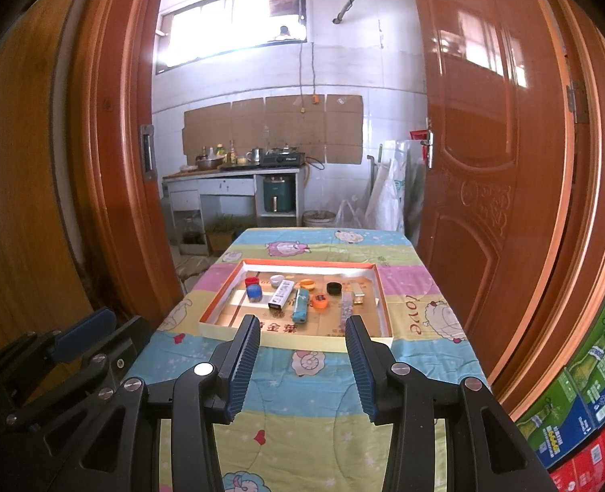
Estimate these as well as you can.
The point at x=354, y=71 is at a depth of 182.0 centimetres.
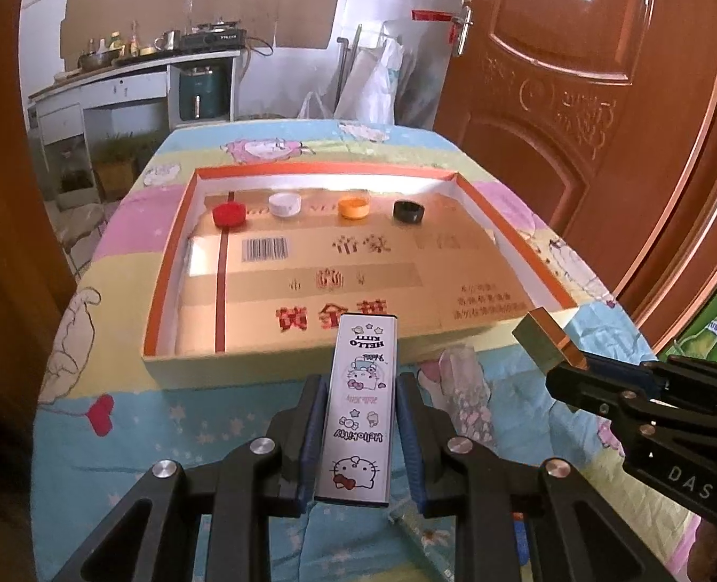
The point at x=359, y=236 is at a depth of 27.8 centimetres.
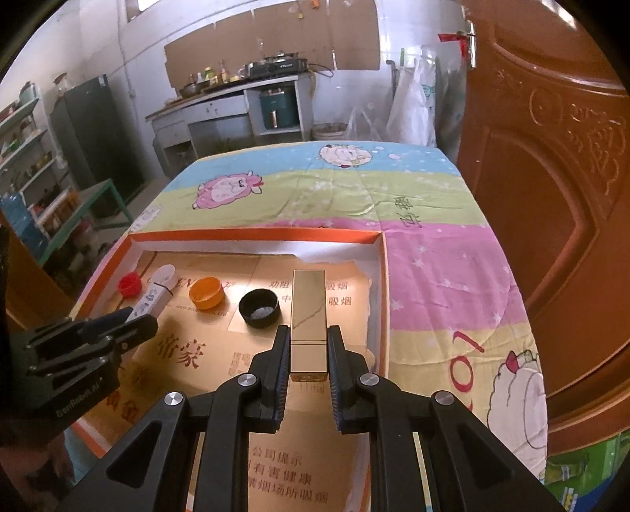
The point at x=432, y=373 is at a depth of 14.1 centimetres.
